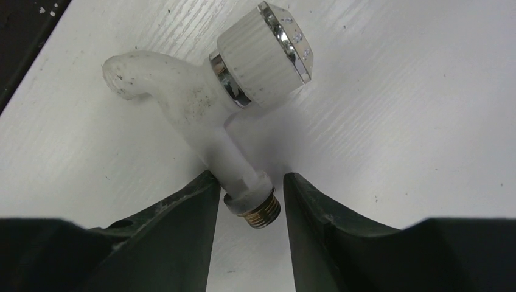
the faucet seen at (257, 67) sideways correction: Right by 0.3 cm.
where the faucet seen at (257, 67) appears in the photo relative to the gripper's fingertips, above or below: Above.
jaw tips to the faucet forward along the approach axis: 0.8 cm.
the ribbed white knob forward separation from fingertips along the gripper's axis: 1.1 cm.
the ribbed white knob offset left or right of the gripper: Right by 0.6 cm.
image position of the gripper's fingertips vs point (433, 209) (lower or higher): Higher.
